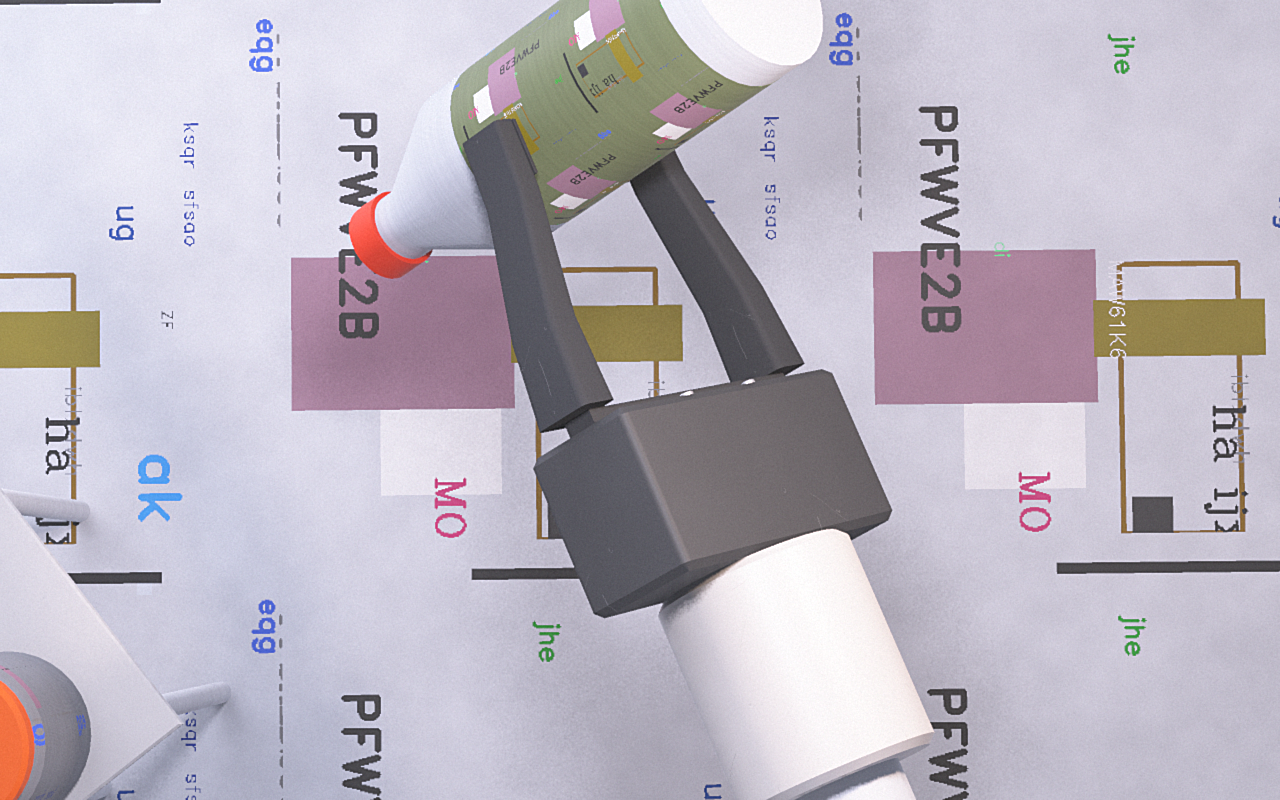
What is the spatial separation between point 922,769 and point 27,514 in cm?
43.0

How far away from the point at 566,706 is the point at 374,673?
0.296ft

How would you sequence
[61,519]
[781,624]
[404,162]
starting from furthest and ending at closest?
[61,519] > [404,162] > [781,624]

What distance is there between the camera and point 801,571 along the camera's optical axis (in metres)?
1.136

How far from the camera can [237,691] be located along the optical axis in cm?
156.8

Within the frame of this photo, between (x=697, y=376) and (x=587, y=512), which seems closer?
(x=587, y=512)

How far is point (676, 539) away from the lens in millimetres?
1113

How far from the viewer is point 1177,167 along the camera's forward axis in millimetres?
1580

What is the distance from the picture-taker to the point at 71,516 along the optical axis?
1.529 m

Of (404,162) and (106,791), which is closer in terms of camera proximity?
(404,162)

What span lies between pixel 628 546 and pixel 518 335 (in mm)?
83

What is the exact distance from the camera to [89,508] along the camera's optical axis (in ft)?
5.158

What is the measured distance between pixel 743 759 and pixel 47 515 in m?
0.452

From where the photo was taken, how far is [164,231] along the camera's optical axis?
5.183 ft

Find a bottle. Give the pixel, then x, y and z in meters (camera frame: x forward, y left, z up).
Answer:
(580, 110), at (1.155, 0.020, 0.099)

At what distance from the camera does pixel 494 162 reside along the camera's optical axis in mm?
1164

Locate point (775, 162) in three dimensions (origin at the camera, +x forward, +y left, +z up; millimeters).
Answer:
(1581, -63, 111)

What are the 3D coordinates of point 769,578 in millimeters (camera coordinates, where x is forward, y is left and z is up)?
(1133, -43, -60)
